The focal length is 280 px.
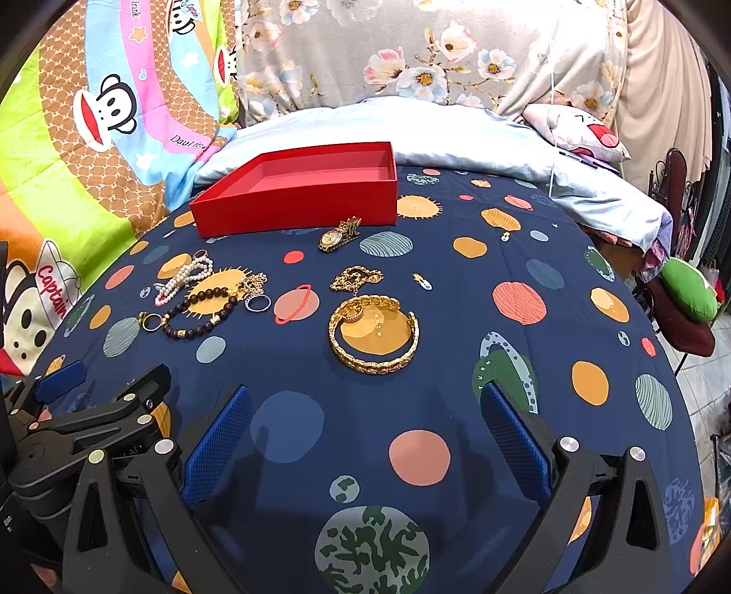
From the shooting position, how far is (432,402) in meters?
0.146

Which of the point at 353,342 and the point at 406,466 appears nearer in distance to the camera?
the point at 406,466

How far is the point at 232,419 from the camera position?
92 millimetres

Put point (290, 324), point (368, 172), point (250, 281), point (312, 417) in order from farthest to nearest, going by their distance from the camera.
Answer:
point (368, 172) → point (250, 281) → point (290, 324) → point (312, 417)

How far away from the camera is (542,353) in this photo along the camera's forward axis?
163 millimetres

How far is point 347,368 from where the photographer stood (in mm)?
166

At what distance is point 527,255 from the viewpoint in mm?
248

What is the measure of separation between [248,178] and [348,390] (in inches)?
16.19

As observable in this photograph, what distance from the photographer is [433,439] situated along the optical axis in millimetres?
131

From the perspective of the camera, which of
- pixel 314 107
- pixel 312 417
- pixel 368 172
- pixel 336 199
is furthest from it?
pixel 314 107

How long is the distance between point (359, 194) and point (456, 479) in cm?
25.0

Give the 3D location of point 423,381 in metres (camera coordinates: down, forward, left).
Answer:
(0.042, 0.156, -0.032)

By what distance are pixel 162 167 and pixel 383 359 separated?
23.24 inches

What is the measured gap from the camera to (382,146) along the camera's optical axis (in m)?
0.430

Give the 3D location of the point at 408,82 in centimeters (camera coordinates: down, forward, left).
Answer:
(-95.4, 91.0, -17.5)

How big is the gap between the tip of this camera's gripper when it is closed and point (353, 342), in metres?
0.054

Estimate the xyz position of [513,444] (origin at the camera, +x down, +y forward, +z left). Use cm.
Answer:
(4.7, 7.9, -5.0)

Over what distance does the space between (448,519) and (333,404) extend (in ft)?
0.285

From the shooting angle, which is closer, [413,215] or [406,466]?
[406,466]

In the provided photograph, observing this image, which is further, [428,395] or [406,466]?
[428,395]

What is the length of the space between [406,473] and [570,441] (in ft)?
0.265

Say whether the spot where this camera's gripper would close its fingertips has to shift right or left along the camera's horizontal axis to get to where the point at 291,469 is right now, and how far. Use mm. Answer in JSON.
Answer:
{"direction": "left", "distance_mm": 39}

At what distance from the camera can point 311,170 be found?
0.457m

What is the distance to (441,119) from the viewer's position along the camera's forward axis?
83.1 centimetres

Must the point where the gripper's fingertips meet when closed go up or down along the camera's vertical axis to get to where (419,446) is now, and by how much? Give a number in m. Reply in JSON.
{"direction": "down", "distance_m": 0.033}

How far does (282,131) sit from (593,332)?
87.6 cm

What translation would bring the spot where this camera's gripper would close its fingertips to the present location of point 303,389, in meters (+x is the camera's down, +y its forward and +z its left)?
(0.011, 0.026, 0.038)
